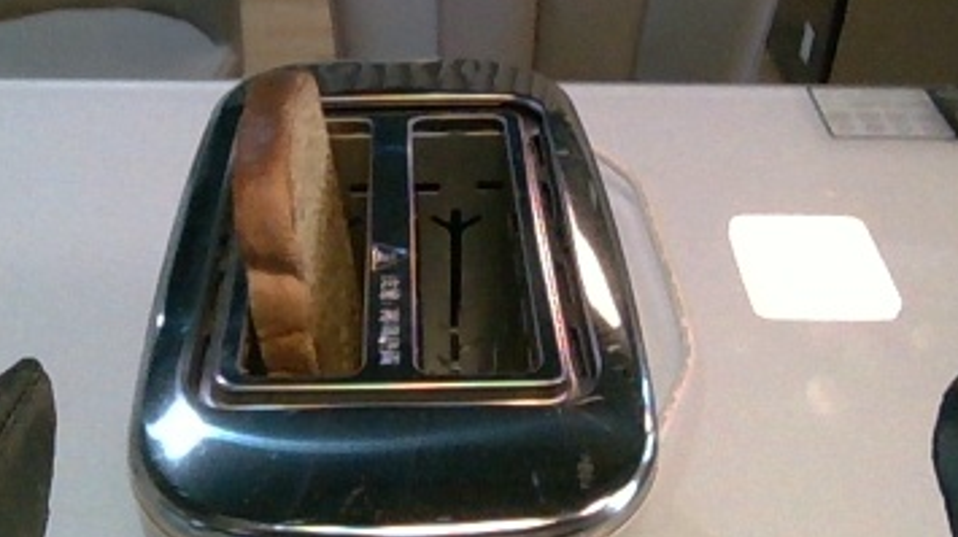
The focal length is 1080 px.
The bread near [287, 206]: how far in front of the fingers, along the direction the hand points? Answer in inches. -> 8.2 inches.
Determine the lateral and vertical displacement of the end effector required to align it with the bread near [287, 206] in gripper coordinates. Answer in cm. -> Left by 4.5 centimetres, down by 10.9 centimetres.
